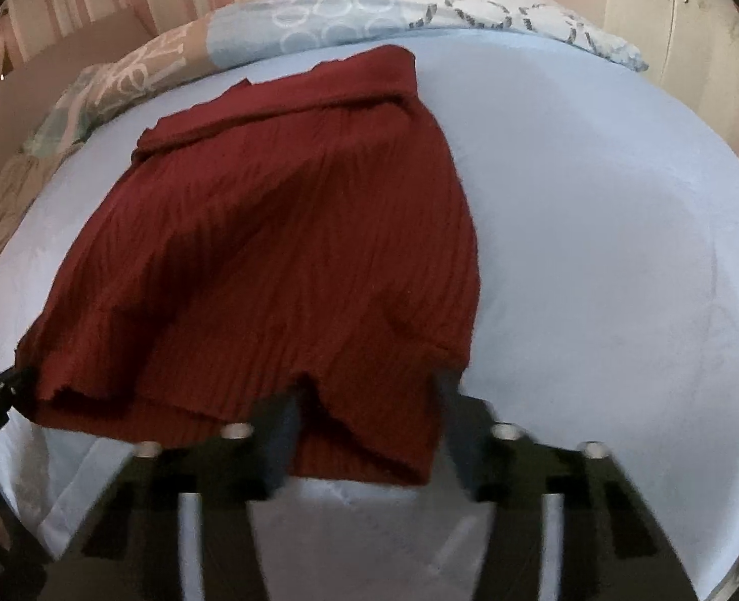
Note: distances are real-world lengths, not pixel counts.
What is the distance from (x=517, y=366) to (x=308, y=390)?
10.2cm

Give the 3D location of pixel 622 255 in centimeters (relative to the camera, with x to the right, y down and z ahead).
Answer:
(18.7, -3.2, 17.2)

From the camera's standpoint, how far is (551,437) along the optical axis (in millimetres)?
121

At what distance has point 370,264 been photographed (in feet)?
0.56

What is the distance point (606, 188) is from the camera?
211 millimetres

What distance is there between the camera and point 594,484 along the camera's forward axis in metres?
0.05

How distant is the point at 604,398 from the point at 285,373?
16.5 centimetres

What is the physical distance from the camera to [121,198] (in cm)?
25.8

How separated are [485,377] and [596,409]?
0.07 m

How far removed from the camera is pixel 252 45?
538mm

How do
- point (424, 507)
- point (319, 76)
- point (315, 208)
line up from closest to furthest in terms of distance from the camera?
point (424, 507) → point (315, 208) → point (319, 76)

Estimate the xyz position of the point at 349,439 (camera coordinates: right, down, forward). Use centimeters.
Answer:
(-0.8, 5.9, 12.3)

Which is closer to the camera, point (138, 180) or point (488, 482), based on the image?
point (488, 482)

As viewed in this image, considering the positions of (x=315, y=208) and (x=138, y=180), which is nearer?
(x=315, y=208)

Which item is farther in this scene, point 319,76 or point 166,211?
point 319,76

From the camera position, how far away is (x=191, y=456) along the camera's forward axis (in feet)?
0.21

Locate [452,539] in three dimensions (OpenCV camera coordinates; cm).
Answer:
(3.7, 10.5, 10.4)

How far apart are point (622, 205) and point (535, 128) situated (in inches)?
5.15

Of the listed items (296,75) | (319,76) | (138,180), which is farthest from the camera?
(296,75)

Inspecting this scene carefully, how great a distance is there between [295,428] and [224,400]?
55mm

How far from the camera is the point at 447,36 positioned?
20.56 inches

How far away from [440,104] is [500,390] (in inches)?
12.60

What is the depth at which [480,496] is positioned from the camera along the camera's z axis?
2.54 inches
